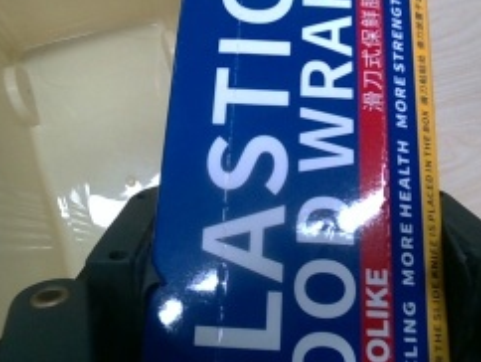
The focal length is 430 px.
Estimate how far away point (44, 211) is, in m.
0.340
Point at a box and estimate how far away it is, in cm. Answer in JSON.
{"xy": [295, 331], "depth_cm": 7.6}
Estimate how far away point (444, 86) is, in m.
0.430
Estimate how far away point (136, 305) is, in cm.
7.6
